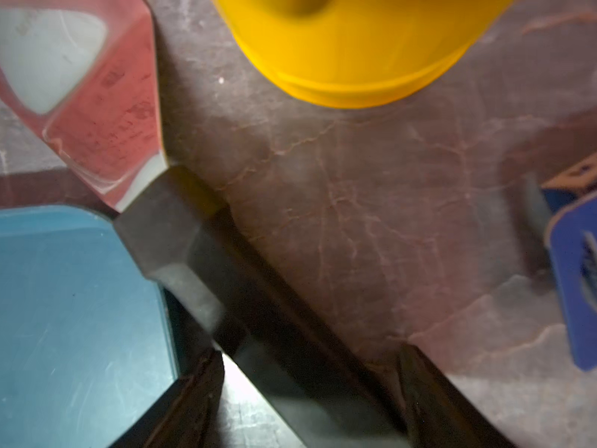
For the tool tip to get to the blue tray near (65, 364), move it 10.3 centimetres left, 1.2 centimetres down and 0.6 centimetres forward.
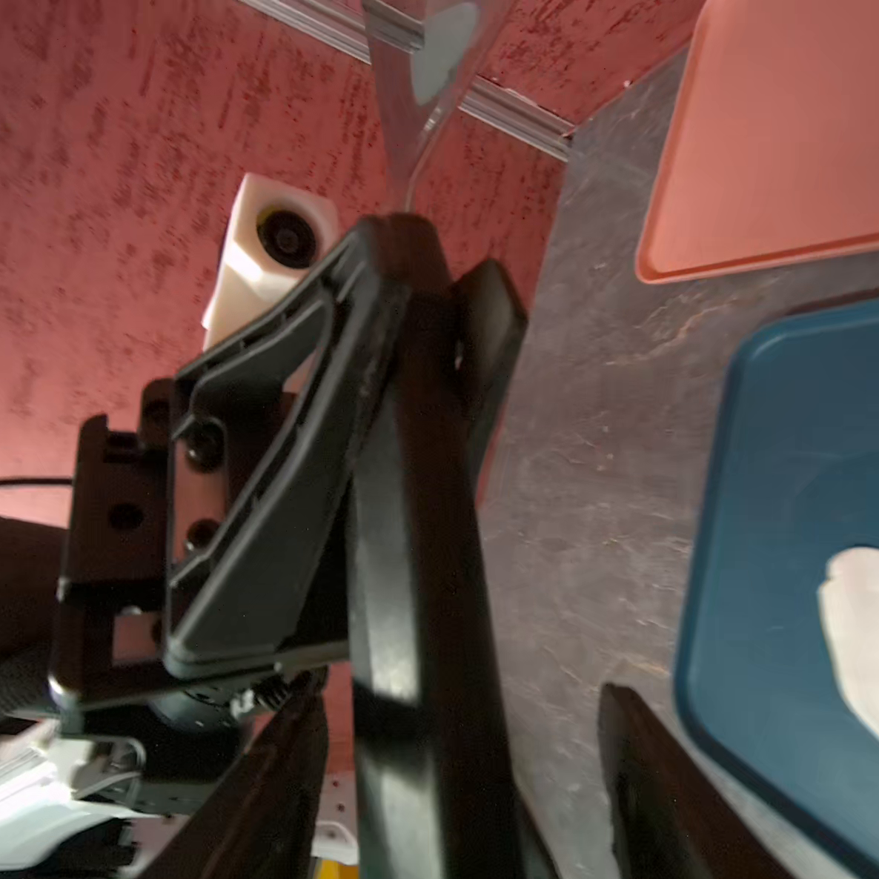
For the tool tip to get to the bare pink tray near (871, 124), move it 25.6 centimetres right, 11.1 centimetres up and 29.6 centimetres forward.
